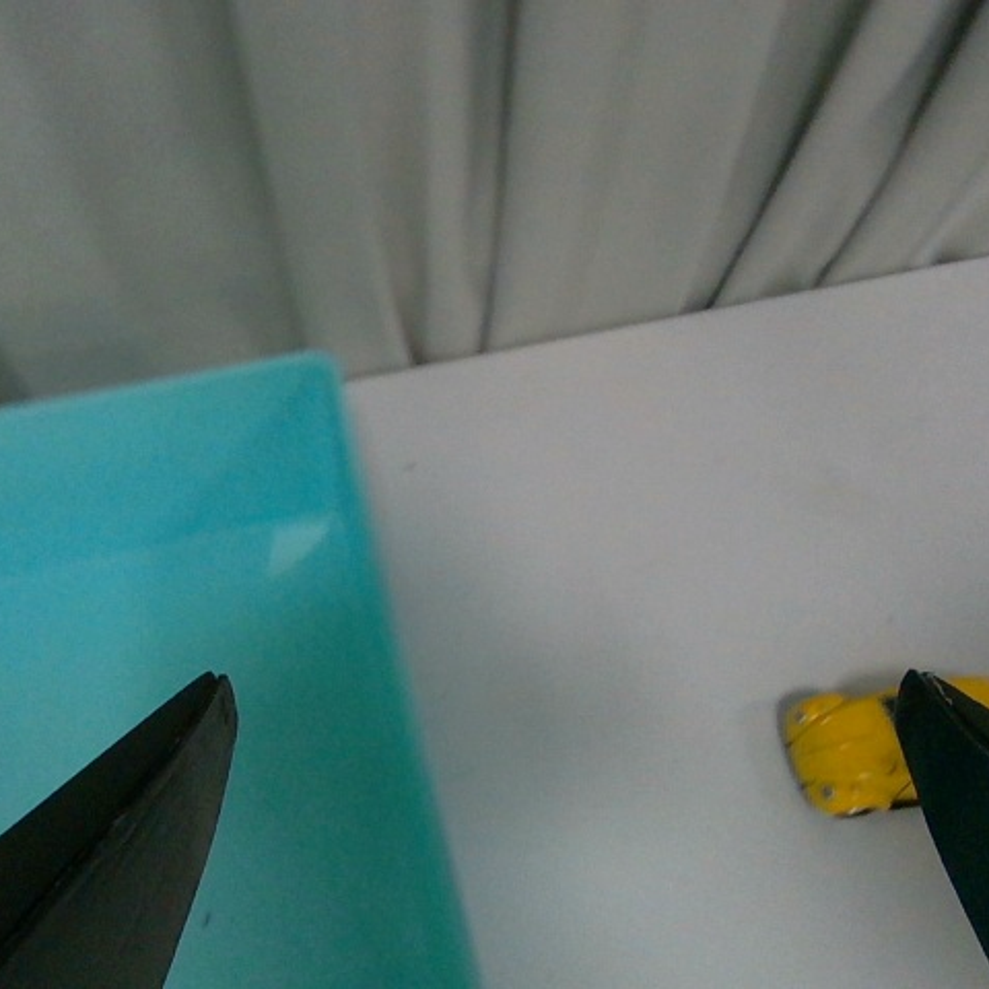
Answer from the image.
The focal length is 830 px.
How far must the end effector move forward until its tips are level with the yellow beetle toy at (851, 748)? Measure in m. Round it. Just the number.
0.16

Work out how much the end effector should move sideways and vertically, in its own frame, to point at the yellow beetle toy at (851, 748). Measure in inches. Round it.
right: 6, then down: 7

